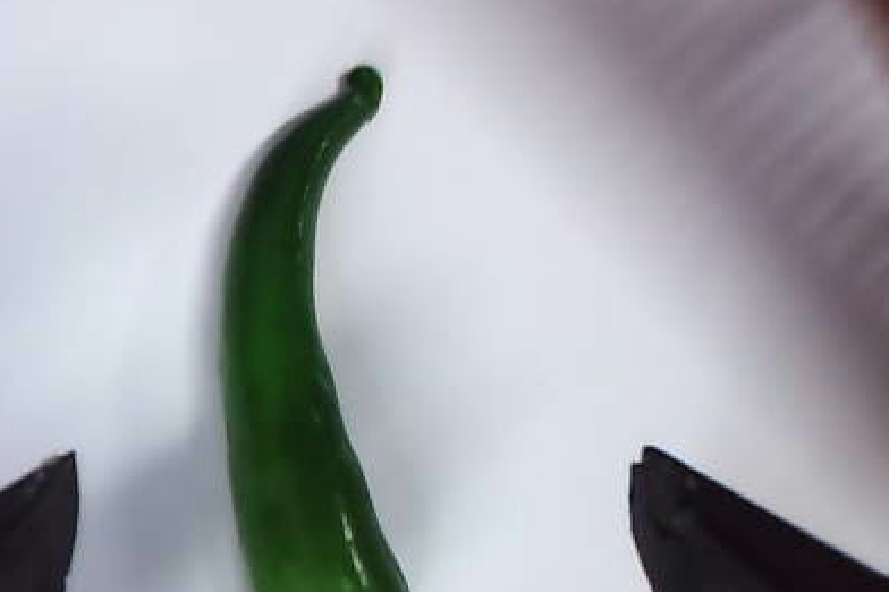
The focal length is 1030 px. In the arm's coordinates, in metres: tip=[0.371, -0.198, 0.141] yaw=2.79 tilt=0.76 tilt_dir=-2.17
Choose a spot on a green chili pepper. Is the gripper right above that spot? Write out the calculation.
Green chili pepper: at (295, 461)
Going straight down, the gripper lands at: (262, 561)
Gap right in the picture ≈ 0.006 m
Gap up in the picture ≈ 0.020 m
Picture right, in the arm's axes = (cos(yaw), sin(yaw)) = (cos(2.79), sin(2.79)) = (-0.939, 0.344)
Picture up, in the arm's axes = (-sin(yaw), cos(yaw)) = (-0.344, -0.939)
Move = gap right × picture right + gap up × picture up = 0.006 × (-0.939, 0.344) + 0.020 × (-0.344, -0.939) = (-0.013, -0.017) m
New position = tip + move = (0.371, -0.198) + (-0.013, -0.017) = (0.358, -0.215) m
Length of the move = √((-0.013)² + (-0.017)²) = 0.021 m
Lined up (within 0.02 m)? 0.021 ≥ 0.02, so no
